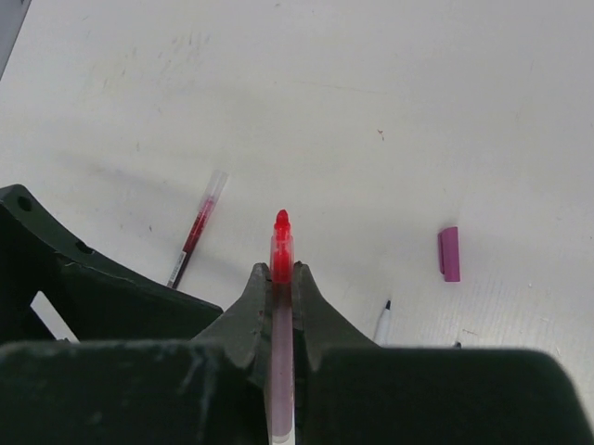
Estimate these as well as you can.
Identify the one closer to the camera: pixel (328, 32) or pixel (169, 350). The nearer one is pixel (169, 350).
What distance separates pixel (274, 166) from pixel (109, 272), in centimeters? Somewhere around 20.7 cm.
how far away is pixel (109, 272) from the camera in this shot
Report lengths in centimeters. Roughly 18.8 cm from the viewpoint.
